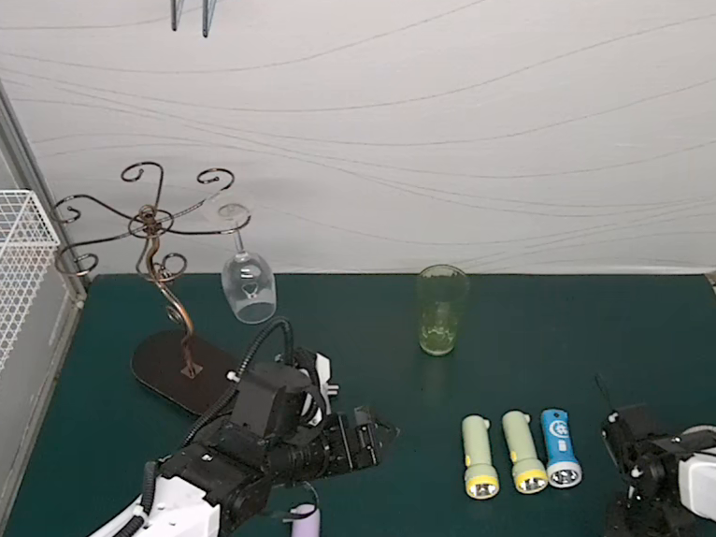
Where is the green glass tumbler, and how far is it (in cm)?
(443, 296), 108.0 cm
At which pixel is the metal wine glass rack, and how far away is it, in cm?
(150, 224), 85.9 cm
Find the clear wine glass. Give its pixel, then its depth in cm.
(250, 279), 91.5 cm
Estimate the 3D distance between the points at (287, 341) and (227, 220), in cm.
21.2
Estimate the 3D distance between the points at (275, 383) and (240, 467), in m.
0.08
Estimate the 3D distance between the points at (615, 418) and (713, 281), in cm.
62.2
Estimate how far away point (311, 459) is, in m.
0.71
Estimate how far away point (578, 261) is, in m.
1.25
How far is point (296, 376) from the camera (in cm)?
67.3
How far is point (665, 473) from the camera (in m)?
0.67
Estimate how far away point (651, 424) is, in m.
0.76
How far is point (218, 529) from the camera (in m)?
0.58
